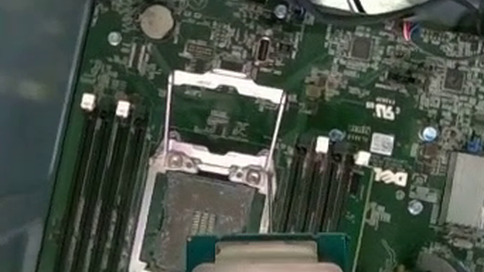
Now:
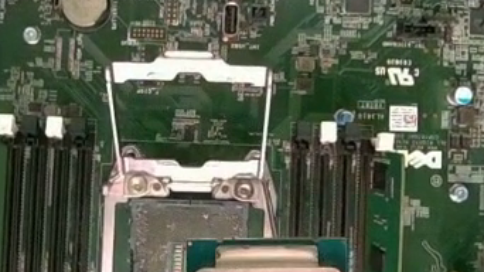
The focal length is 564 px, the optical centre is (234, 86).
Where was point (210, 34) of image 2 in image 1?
[246, 58]
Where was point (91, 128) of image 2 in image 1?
[147, 113]
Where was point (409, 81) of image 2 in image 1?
[391, 116]
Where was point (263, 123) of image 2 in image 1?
[274, 130]
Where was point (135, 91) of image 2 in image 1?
[183, 92]
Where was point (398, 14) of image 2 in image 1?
[390, 64]
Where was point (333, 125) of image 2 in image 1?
[326, 140]
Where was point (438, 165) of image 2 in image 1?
[403, 183]
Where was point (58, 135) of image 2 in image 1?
[124, 115]
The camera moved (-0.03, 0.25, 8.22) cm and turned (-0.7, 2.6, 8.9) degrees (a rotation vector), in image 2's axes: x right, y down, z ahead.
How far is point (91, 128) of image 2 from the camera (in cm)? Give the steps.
In image 1: (147, 113)
Lens distortion: small
Without the rotation = (147, 113) rotated by (0.7, -2.6, -8.9) degrees = (126, 122)
Disparity in x = 126 - 91 = 35 px
Pixels from centre = 126 - 234 = -108 px
Depth = (focal length * move right - pixels from centre * move ahead) / disparity = (564 * (-0.03) - (-108) * 8.22) / 35 = (-16.92 - (-887.76)) / 35 = 870.84 / 35 = 24.9 cm
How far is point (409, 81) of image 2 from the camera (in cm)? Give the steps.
In image 1: (391, 116)
Lens distortion: small
Without the rotation = (391, 116) rotated by (0.7, -2.6, -8.9) degrees = (366, 86)
Disparity in x = 366 - 409 = -43 px
Pixels from centre = 366 - 234 = 132 px
Depth = (focal length * move right - pixels from centre * move ahead) / disparity = (564 * (-0.03) - 132 * 8.22) / (-43) = (-16.92 - 1085.04) / (-43) = -1101.96 / (-43) = 25.6 cm
